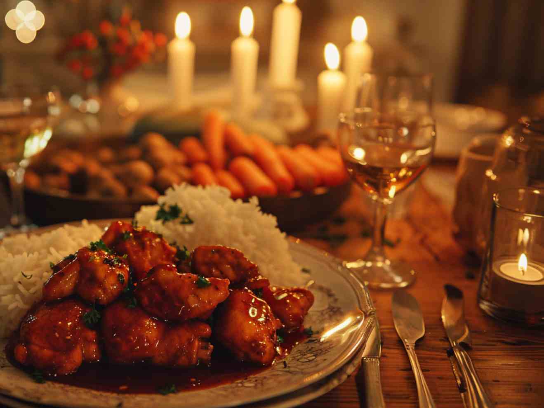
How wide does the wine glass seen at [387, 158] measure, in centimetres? Approx. 7.8 cm
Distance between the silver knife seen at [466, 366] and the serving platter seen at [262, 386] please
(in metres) Approx. 0.160 m
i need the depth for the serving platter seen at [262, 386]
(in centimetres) Approx. 55.7 cm
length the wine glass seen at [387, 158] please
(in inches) Approx. 7.3 in
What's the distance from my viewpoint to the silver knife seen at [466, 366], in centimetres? Approx. 61.5 cm
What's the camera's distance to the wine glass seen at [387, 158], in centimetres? Approx. 76.0 cm
